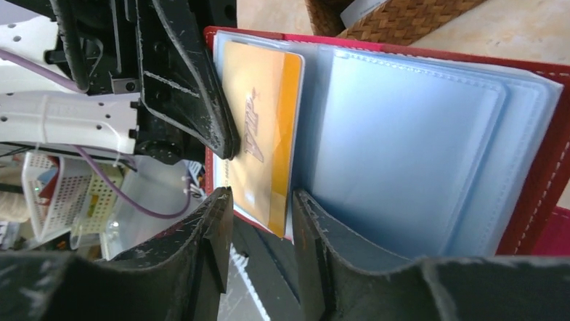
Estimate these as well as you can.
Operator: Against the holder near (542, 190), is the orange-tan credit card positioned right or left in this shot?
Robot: left
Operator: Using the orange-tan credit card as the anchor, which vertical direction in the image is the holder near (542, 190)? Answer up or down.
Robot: down
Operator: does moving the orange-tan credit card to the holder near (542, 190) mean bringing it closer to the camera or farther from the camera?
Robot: closer
